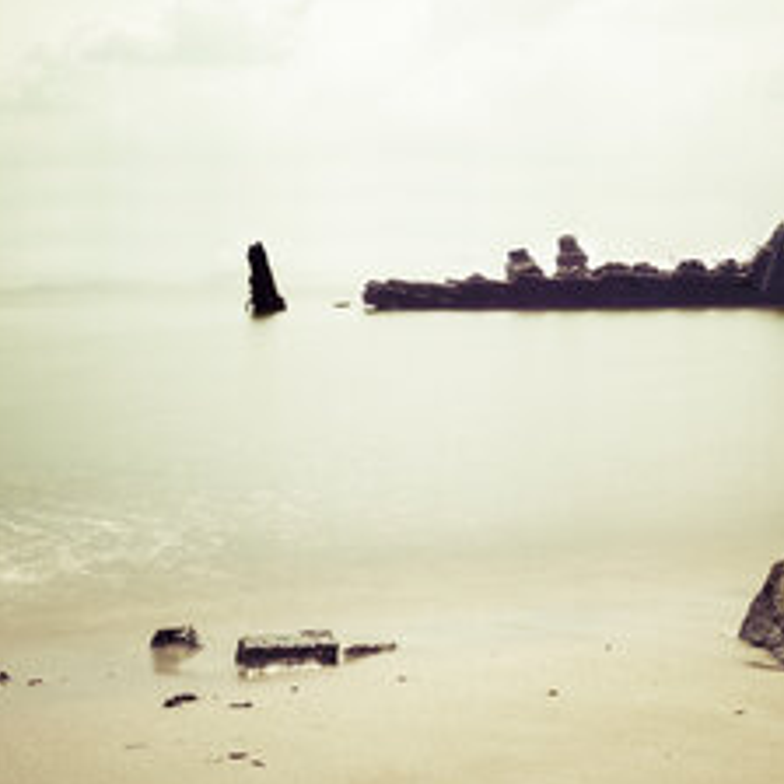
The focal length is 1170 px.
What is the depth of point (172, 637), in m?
6.643
